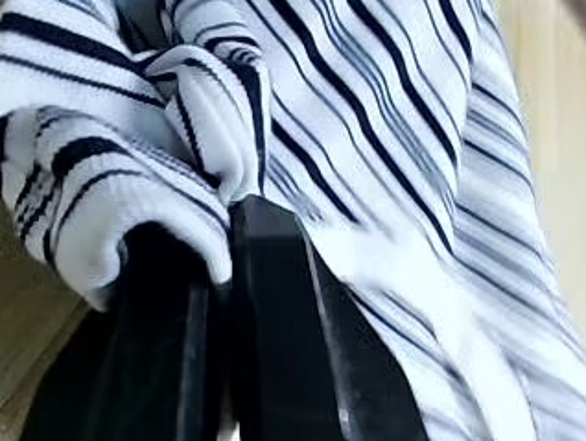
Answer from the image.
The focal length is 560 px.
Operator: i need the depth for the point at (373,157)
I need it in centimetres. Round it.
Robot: About 17 centimetres.
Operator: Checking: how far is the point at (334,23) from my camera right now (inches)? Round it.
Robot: About 6 inches from the camera.
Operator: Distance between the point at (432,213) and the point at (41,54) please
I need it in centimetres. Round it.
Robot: It's about 13 centimetres.
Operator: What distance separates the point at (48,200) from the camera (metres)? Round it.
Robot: Roughly 0.08 metres.
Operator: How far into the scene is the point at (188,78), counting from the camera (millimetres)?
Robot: Around 95 millimetres.
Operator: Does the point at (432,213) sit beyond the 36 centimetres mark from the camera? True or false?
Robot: False
